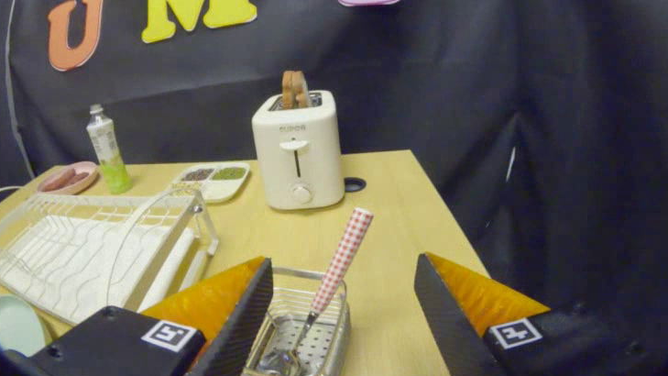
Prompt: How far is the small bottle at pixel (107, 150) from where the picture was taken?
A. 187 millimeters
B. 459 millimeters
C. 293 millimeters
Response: B.

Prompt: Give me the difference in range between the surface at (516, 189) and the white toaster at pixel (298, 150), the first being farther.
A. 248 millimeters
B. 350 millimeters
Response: B.

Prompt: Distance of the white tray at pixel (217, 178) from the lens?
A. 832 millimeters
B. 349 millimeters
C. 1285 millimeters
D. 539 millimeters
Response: D.

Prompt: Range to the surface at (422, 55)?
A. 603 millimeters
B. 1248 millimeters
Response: A.

